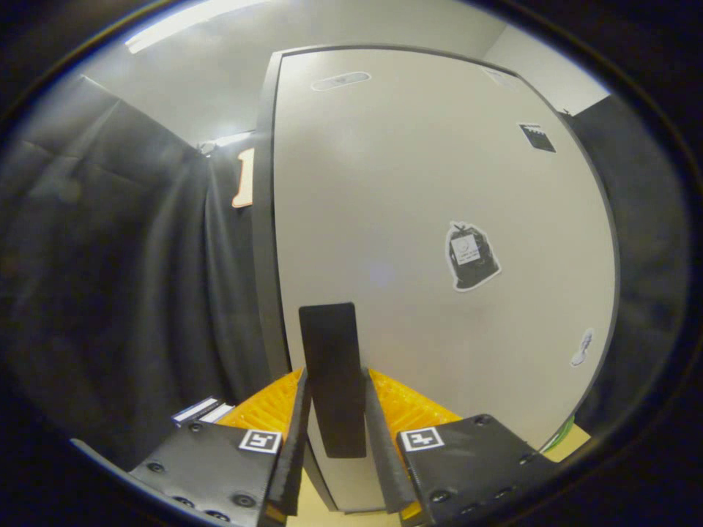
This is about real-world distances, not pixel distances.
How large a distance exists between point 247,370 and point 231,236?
0.515 metres

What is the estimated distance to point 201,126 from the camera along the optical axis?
0.830 metres

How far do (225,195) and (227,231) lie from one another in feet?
0.595

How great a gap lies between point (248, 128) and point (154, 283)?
0.849 meters

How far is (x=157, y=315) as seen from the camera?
0.497 metres

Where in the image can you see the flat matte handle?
(331, 377)

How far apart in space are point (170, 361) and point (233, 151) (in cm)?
91.6

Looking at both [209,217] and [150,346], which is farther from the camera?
[209,217]

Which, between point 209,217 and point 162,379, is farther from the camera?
point 209,217

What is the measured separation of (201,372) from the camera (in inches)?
23.00

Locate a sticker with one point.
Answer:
(471,256)

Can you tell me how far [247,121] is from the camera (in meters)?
0.858

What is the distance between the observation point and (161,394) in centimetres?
39.6

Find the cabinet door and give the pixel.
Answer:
(422, 219)

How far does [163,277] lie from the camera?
0.558 meters

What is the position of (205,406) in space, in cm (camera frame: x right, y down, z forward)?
(-31.8, 35.7, 36.0)

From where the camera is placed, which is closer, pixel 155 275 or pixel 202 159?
pixel 155 275

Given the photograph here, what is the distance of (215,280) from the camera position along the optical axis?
714mm

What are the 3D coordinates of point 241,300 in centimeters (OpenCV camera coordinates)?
(-34.6, 13.1, 69.1)

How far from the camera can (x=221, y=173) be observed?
802 mm
